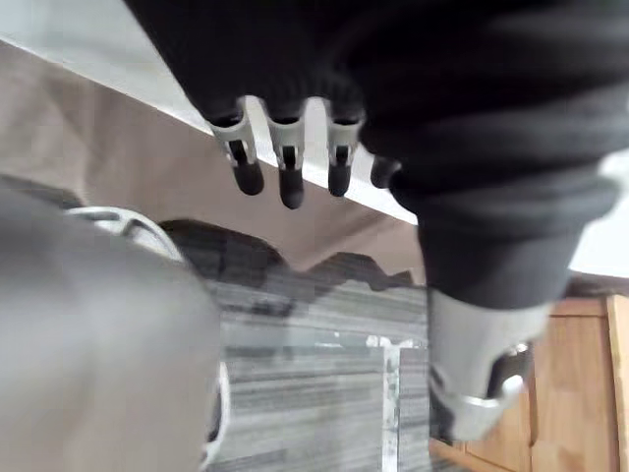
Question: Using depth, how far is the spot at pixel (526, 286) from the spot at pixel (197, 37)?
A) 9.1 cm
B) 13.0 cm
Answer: A

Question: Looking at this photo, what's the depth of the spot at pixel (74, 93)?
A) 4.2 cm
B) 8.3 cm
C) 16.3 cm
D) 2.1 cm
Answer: C

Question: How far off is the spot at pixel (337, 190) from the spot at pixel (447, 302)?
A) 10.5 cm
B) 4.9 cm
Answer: A

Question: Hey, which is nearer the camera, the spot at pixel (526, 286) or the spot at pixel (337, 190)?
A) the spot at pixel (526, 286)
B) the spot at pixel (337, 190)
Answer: A

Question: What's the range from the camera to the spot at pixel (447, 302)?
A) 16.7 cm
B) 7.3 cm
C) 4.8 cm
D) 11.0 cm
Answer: B

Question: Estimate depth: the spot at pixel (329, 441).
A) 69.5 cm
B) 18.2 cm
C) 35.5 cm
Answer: A

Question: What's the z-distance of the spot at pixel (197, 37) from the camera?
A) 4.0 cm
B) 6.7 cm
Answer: B

